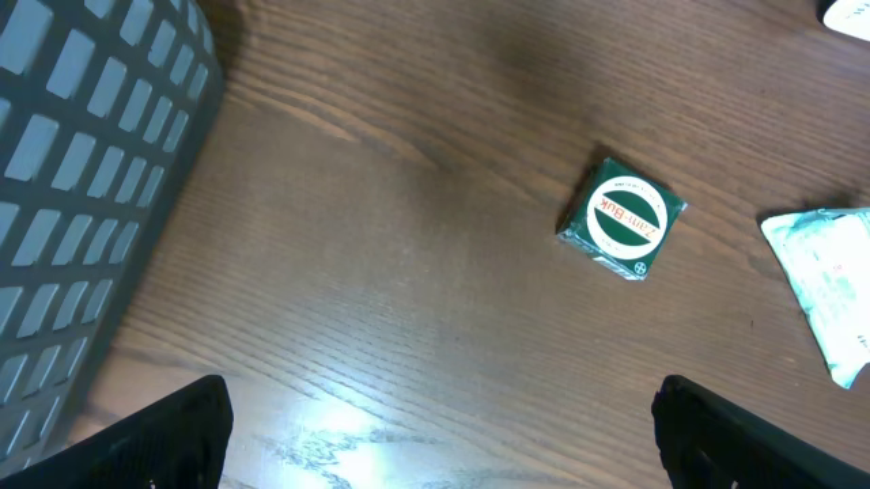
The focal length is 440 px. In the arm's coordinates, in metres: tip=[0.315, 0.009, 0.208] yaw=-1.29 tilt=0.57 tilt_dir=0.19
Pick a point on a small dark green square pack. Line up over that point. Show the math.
Small dark green square pack: pixel (617, 224)
Going straight down, the gripper lands at: (416, 325)
Gap right in the image ~ 0.134 m
Gap up in the image ~ 0.071 m
Image right, in the arm's axes = (cos(yaw), sin(yaw)) = (cos(-1.29), sin(-1.29)) = (0.277, -0.961)
Image up, in the arm's axes = (-sin(yaw), cos(yaw)) = (0.961, 0.277)
Move = gap right * image right + gap up * image up = 0.134 * (0.277, -0.961) + 0.071 * (0.961, 0.277) = (0.105, -0.109) m
Target = tip + move = (0.315, 0.009) + (0.105, -0.109) = (0.420, -0.100) m
Length of the move = sqrt(0.105**2 + (-0.109)**2) = 0.151 m
Lined up before the move (within 0.02 m)? 0.151 >= 0.02, so no
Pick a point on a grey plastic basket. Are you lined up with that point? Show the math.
Grey plastic basket: pixel (113, 83)
Going straight down, the gripper lands at: (416, 325)
Gap right in the image ~ -0.142 m
Gap up in the image ~ 0.116 m
Image right, in the arm's axes = (cos(yaw), sin(yaw)) = (cos(-1.29), sin(-1.29)) = (0.277, -0.961)
Image up, in the arm's axes = (-sin(yaw), cos(yaw)) = (0.961, 0.277)
Move = gap right * image right + gap up * image up = -0.142 * (0.277, -0.961) + 0.116 * (0.961, 0.277) = (0.072, 0.169) m
Target = tip + move = (0.315, 0.009) + (0.072, 0.169) = (0.387, 0.178) m
Length of the move = sqrt(0.072**2 + 0.169**2) = 0.184 m
Lined up (within 0.02 m)? 0.184 >= 0.02, so no
